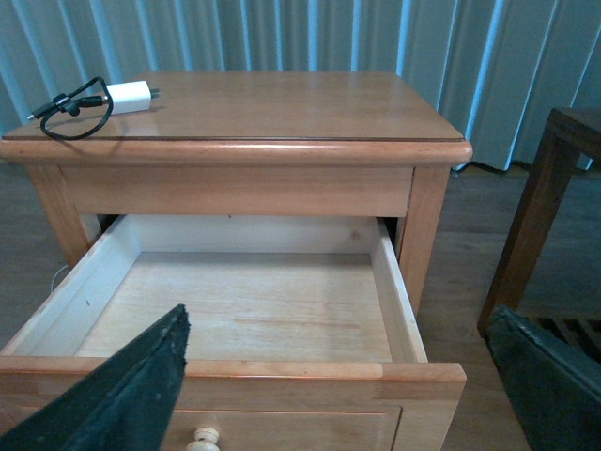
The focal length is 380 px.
Q: what is distance between the dark side table at (564, 140) and point (194, 207)
A: 52.9 centimetres
Q: What's the distance from my viewpoint to the dark side table at (564, 140)?
A: 54.0 centimetres
Q: Point (231, 159): less than 50 centimetres from camera? Write 1 for yes and 0 for no.
A: 1
Q: Looking at this photo, what's the depth of point (408, 161)?
A: 37.1 centimetres
Q: So how far away from us is point (174, 112) in this picture?
A: 45.4 centimetres
Q: Find the depth of point (468, 16).
A: 129.0 centimetres
Q: For my depth test, please say which of point (470, 80) and point (300, 159) is the farther object.
A: Point (470, 80)
